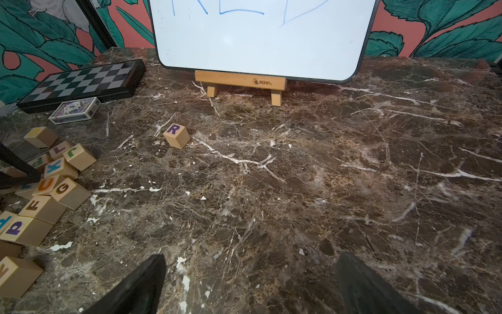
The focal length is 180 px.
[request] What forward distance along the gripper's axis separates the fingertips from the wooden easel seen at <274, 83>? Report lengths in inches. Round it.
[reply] 11 inches
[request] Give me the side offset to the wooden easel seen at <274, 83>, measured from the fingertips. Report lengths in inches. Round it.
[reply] right by 2 inches
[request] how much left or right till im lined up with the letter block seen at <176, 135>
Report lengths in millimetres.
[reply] left by 129 millimetres
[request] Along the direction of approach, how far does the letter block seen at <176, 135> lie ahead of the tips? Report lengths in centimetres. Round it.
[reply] 23 centimetres
